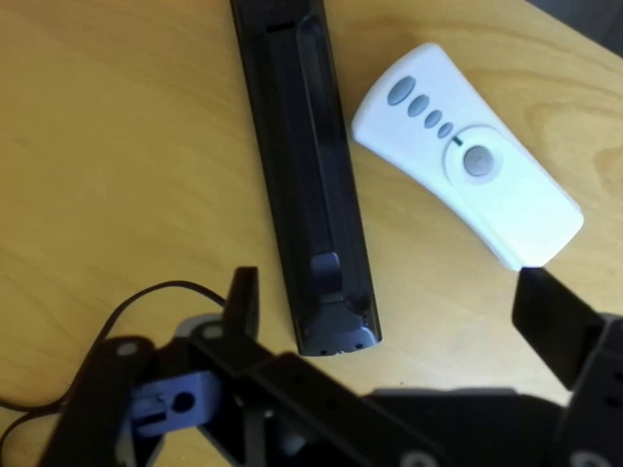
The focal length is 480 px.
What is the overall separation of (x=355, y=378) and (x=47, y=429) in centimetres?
19.6

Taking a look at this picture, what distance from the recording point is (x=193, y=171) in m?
0.274

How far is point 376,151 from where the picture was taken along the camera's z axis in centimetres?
25.0

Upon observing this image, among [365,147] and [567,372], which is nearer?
[567,372]

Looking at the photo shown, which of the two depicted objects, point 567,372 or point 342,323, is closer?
point 567,372

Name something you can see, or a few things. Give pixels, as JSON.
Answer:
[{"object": "thin cable", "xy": [134, 298]}]

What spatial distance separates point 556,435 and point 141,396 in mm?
77

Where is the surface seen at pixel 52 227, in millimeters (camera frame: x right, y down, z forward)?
(-154, -4, 277)

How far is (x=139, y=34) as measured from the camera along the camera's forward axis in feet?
0.869

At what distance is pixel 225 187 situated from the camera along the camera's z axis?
0.902ft

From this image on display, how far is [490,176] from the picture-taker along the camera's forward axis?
0.241 meters

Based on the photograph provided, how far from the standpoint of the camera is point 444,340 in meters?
0.286

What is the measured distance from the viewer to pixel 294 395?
0.282 ft

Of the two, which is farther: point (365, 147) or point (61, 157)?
point (61, 157)

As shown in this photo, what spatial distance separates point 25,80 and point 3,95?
1.6cm

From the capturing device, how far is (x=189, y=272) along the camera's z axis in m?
0.281

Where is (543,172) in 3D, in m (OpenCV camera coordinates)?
(0.116, -0.030, 0.243)

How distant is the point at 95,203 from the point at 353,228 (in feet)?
0.496
